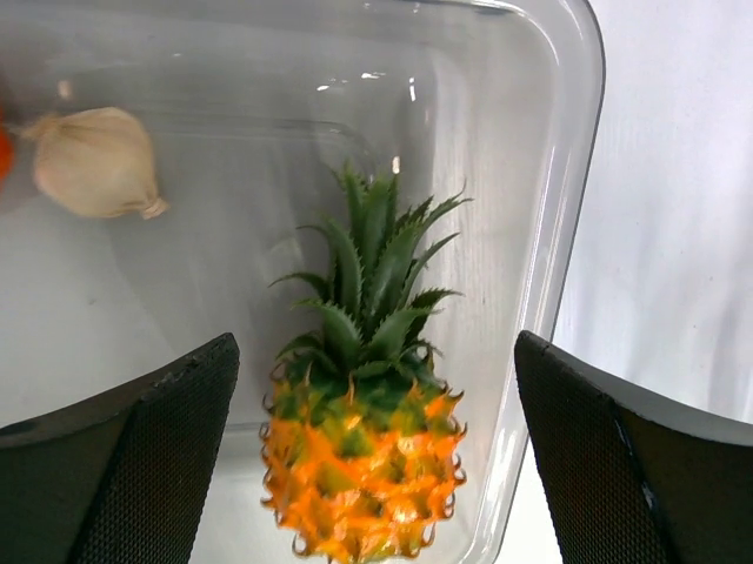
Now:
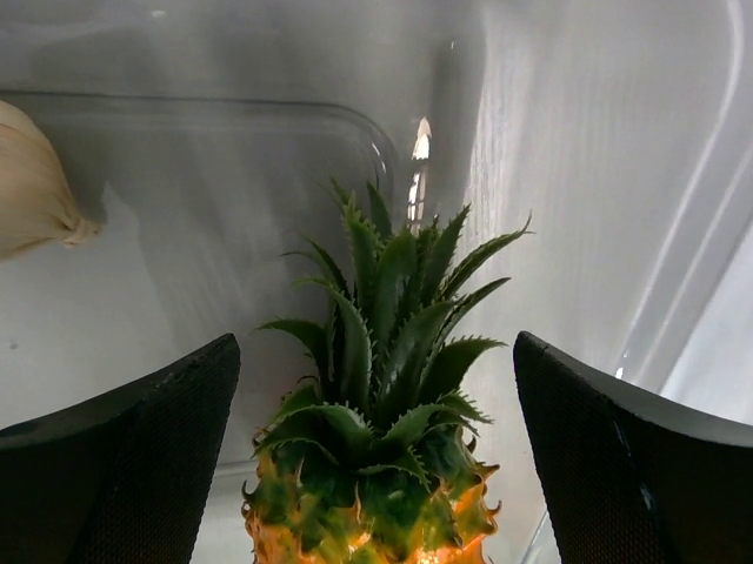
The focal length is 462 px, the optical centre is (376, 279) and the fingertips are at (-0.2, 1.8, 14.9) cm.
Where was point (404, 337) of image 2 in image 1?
[383, 265]
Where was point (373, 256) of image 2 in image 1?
[360, 204]
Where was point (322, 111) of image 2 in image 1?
[330, 128]
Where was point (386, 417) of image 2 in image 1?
[372, 329]
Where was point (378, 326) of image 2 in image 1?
[365, 255]
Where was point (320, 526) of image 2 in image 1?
[323, 412]
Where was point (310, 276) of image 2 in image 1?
[317, 246]
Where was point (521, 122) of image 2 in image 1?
[467, 137]
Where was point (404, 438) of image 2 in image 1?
[385, 347]
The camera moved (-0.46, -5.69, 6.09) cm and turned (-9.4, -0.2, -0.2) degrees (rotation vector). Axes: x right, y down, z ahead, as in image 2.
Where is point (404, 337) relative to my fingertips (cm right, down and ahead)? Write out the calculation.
In image 1: (383, 265)
Lens distortion: small
Without the rotation = (383, 265) rotated by (9.4, 0.2, 0.2) degrees = (385, 188)
Parallax in y = 188 - 337 = -149 px
Pixels from centre = 188 - 279 = -91 px
Depth = (focal length * move down - pixels from centre * move ahead) / parallax = (462 * (-5.69) - (-91) * 6.09) / (-149) = (-2628.78 - (-554.19)) / (-149) = -2074.59 / (-149) = 13.9 cm
Right of the camera = (x - centre x) * depth / focal length = (404 - 376) * 13.9 / 462 = 0.8 cm
Down from the camera = (y - centre y) * depth / focal length = (337 - 279) * 13.9 / 462 = 1.7 cm
From the fingertips = (right, down, depth) - fingertips = (0.8, 1.7, 13.9) - (-0.2, 1.8, 14.9) = (1.0, -0.1, -1.0) cm
Between the fingers? yes
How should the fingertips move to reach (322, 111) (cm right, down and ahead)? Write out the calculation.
In image 1: (330, 128)
Lens distortion: small
Without the rotation = (330, 128) rotated by (9.4, 0.2, 0.2) degrees = (329, 38)
Parallax in y = 38 - 111 = -73 px
Pixels from centre = 38 - 279 = -241 px
Depth = (focal length * move down - pixels from centre * move ahead) / parallax = (462 * (-5.69) - (-241) * 6.09) / (-73) = (-2628.78 - (-1467.69)) / (-73) = -1161.09 / (-73) = 15.9 cm
Right of the camera = (x - centre x) * depth / focal length = (322 - 376) * 15.9 / 462 = -1.9 cm
Down from the camera = (y - centre y) * depth / focal length = (111 - 279) * 15.9 / 462 = -5.8 cm
From the fingertips = (right, down, depth) - fingertips = (-1.9, -5.8, 15.9) - (-0.2, 1.8, 14.9) = (-1.7, -7.6, 1.0) cm
Between the fingers? no
